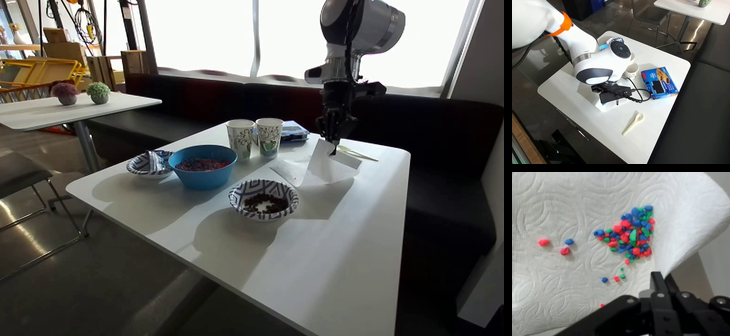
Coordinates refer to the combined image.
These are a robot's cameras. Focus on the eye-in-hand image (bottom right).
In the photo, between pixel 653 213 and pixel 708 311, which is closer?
pixel 708 311

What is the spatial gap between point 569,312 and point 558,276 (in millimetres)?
45

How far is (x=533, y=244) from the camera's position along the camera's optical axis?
0.20 m

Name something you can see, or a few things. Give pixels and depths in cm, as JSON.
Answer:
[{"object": "paper towel", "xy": [548, 213], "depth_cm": 19.5}]

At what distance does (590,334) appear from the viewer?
0.09 m

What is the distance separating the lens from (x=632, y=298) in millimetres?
121

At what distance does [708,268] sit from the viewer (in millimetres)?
286

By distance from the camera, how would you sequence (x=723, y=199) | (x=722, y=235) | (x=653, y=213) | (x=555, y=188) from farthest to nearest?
(x=722, y=235), (x=653, y=213), (x=555, y=188), (x=723, y=199)

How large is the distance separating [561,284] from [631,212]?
10.3 centimetres

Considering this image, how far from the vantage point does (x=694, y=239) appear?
0.16m

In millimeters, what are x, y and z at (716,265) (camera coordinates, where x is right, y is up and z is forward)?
(129, -16, 289)

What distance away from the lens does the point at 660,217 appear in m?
0.20

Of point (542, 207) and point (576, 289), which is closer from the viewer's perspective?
point (542, 207)

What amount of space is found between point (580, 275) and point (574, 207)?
0.07 meters

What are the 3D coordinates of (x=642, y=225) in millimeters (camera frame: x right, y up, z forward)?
(21, 27, 209)

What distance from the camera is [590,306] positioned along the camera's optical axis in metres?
0.24

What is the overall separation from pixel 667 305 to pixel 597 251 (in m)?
0.12

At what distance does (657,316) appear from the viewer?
0.317 ft
